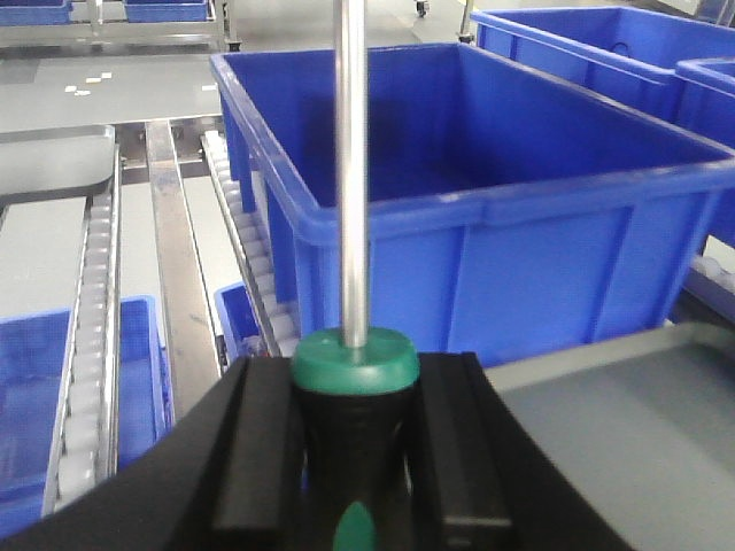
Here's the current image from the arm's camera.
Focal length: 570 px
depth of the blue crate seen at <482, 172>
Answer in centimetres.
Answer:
77
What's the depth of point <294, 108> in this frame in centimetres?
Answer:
76
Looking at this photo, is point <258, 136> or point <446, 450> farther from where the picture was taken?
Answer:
point <258, 136>
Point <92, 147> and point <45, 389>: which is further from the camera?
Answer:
point <45, 389>
